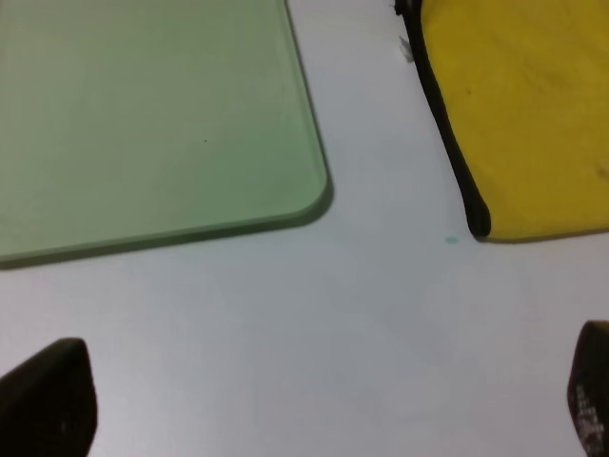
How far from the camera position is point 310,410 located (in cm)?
34.2

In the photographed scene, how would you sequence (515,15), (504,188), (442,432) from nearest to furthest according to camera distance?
1. (442,432)
2. (504,188)
3. (515,15)

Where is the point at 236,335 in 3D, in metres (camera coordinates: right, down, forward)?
(-0.043, 0.070, 0.368)

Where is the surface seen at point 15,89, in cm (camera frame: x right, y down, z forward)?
(-23.9, -11.4, 48.5)

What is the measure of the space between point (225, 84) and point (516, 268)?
27.4 cm

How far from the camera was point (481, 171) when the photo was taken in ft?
1.434

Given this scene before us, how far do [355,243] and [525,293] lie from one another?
0.381 feet

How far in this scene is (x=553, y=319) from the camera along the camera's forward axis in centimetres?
37.2

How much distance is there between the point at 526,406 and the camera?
343mm

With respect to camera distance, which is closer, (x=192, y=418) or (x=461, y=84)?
(x=192, y=418)

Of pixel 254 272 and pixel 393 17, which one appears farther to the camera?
pixel 393 17

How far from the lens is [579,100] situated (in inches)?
18.73

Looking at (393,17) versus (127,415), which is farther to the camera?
(393,17)

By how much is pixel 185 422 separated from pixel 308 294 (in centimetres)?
10.9

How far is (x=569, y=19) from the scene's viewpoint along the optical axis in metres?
0.527

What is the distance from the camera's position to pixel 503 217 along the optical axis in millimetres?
410

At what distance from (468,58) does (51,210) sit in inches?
14.17

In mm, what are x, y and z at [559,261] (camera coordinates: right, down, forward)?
(174, 24, 396)

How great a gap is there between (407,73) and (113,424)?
0.353m

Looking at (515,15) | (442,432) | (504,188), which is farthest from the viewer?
(515,15)

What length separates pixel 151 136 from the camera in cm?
45.8

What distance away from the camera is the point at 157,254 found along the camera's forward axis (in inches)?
15.76

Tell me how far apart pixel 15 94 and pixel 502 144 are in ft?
1.298
